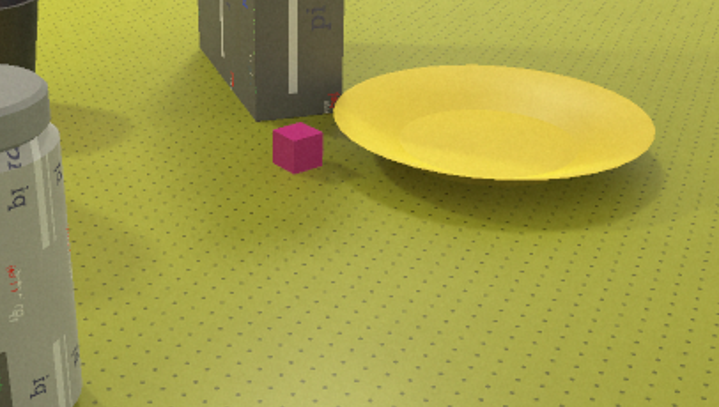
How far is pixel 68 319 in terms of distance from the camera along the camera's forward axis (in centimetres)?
37.2

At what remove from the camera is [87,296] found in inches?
18.37

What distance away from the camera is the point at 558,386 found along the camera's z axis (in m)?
0.422

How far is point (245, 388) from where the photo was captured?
41.1 cm

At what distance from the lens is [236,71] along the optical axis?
0.694 m

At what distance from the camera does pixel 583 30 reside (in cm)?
85.8

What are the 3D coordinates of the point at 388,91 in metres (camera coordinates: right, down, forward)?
(0.018, -0.073, 0.675)

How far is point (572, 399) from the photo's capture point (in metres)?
0.415

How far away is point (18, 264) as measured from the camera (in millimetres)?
342

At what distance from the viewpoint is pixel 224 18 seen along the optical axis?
0.708 m

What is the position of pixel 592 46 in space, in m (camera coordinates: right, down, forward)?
(0.177, -0.121, 0.819)
